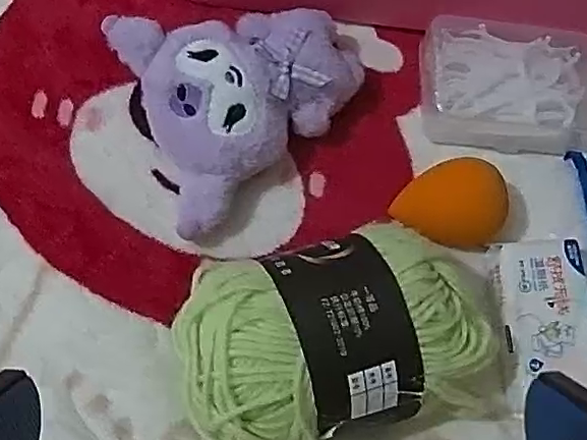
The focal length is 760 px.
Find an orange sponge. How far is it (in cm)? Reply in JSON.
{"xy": [451, 206], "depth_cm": 32.8}
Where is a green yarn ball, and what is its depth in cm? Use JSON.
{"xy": [330, 349], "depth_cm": 26.6}
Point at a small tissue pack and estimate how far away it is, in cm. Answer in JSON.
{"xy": [543, 317], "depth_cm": 32.2}
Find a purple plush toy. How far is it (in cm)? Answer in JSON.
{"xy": [228, 99], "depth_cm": 33.4}
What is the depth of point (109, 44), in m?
0.35
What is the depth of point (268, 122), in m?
0.34
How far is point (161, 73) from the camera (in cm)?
33.4
